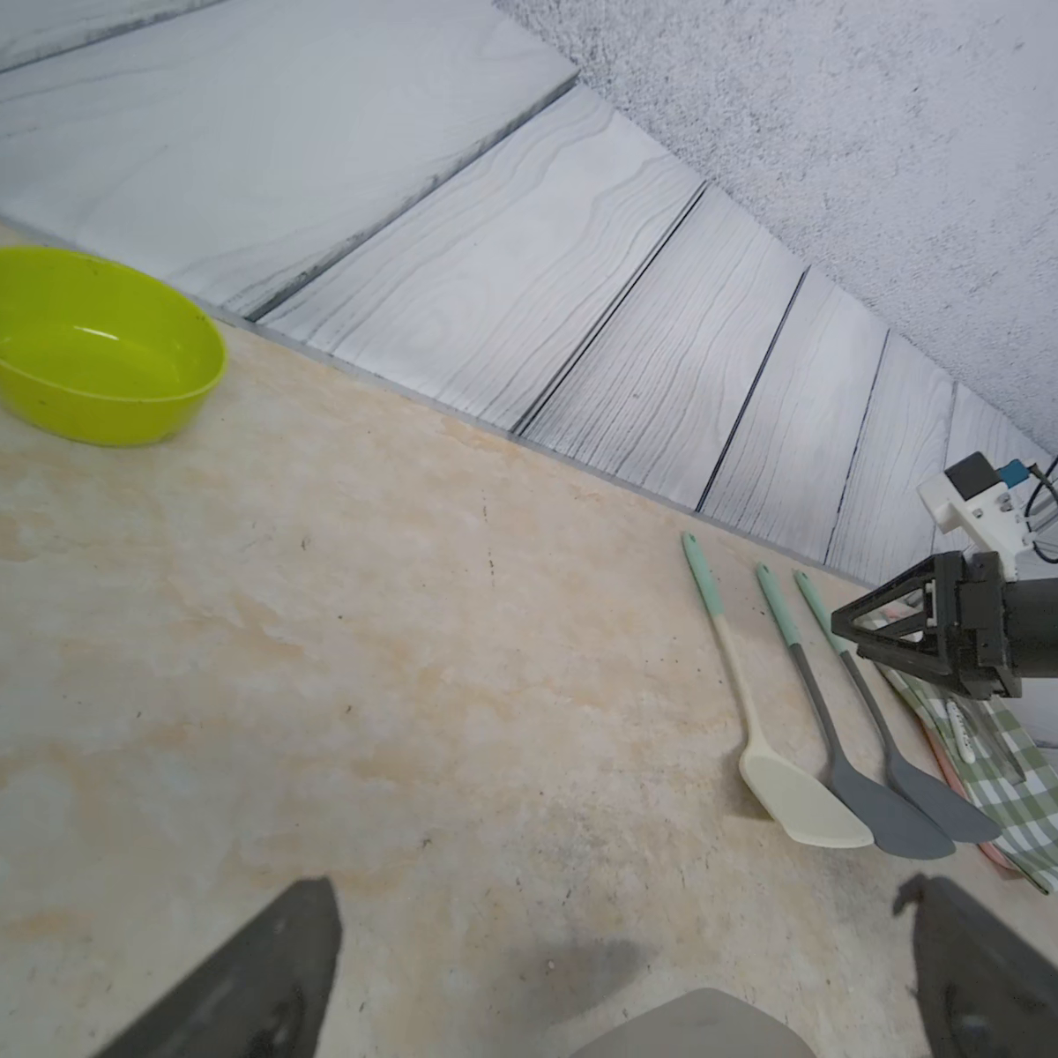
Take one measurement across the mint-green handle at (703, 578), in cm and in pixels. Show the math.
Physical size ≈ 9.1 cm
Opposite edges: (686, 533), (718, 615)
Apparent size = √((718 - 686)² + (615 - 533)²) = 88 px
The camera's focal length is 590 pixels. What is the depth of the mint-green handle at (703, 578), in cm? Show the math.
Depth = focal length · physical size / apparent size = 590 · 9.1 / 88 = 61.0 cm
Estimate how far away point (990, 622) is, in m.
0.34
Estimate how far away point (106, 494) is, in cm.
30.4
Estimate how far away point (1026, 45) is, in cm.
44.2
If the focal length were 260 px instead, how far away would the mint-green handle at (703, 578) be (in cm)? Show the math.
Depth = focal length · physical size / apparent size = 260 · 9.1 / 88 = 26.9 cm
